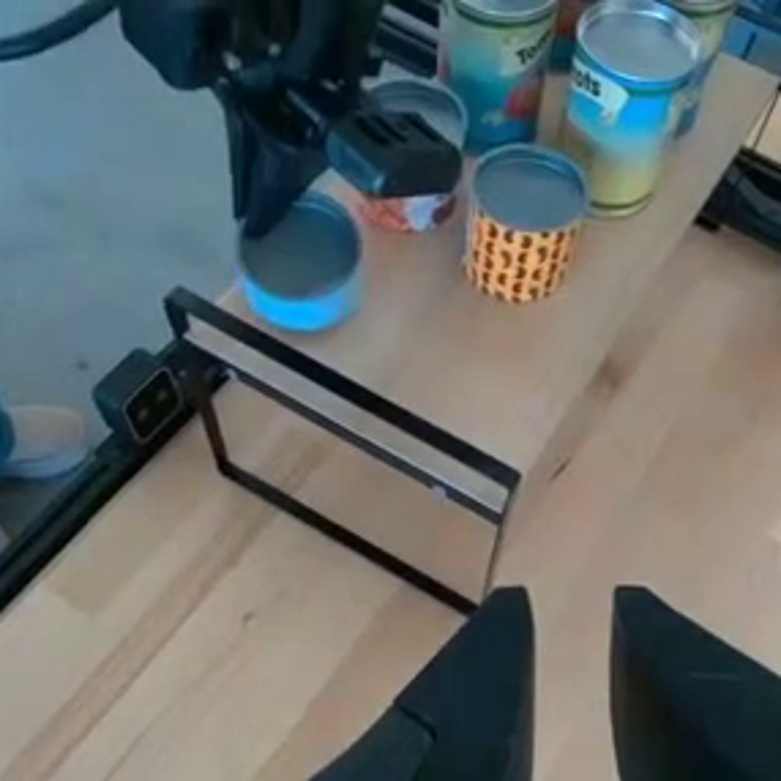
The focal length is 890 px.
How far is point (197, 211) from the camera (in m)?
1.677
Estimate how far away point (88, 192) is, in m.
1.673
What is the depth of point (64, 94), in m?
1.792
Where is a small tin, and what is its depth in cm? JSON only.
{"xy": [296, 260], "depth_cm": 44.7}
